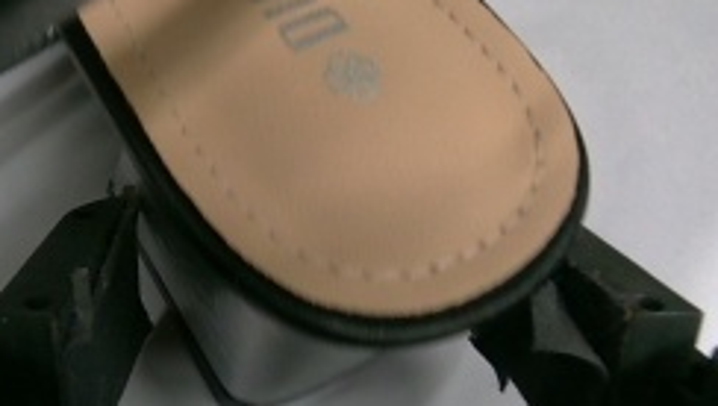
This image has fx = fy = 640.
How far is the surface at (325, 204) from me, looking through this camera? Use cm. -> Around 7.8 cm.
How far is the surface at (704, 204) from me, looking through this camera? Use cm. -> Around 15.6 cm.
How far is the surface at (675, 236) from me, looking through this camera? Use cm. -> Around 15.0 cm.
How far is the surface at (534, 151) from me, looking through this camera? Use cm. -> Around 8.7 cm.
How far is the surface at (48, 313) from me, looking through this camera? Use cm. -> Around 6.2 cm.
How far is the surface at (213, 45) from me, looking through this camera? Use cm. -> Around 8.6 cm.
